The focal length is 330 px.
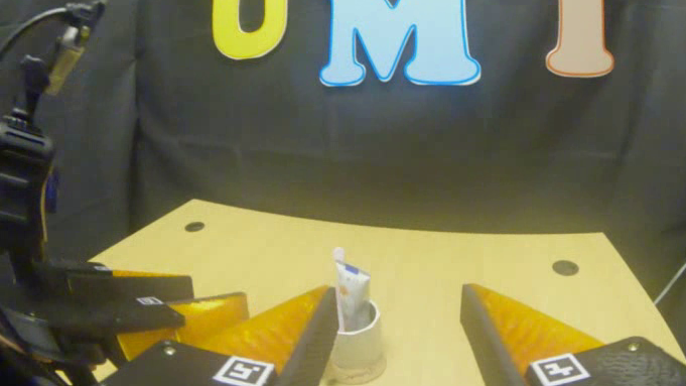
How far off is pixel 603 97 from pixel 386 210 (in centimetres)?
54.5

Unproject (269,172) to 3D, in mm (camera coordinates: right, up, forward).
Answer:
(-196, 56, 841)

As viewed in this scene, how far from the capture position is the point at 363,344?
0.300 m

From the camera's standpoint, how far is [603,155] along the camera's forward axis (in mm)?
479

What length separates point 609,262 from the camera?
1.501 ft

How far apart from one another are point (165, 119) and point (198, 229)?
441 mm

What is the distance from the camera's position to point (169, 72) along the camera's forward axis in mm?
825

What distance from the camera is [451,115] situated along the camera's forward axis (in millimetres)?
582

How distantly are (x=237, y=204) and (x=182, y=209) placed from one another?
0.554 feet

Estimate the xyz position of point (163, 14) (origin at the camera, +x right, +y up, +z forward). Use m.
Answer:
(-0.615, 0.594, 0.766)

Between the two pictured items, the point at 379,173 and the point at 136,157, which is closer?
the point at 379,173

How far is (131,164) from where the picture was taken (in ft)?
3.044

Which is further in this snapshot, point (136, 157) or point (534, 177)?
point (136, 157)

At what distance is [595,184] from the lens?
511mm

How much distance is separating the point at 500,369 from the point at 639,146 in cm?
64.5

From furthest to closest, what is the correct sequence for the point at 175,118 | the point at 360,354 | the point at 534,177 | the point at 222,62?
the point at 175,118 → the point at 222,62 → the point at 534,177 → the point at 360,354

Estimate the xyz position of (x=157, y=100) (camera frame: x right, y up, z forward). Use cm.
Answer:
(-61.9, 30.5, 88.7)

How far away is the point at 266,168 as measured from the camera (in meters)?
0.840

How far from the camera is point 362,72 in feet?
2.057

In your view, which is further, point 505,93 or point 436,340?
point 505,93

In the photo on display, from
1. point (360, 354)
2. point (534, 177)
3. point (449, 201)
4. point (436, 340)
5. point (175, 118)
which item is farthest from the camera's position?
point (175, 118)

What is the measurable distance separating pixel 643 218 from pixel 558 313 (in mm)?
346

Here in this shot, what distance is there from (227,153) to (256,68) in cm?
28.3
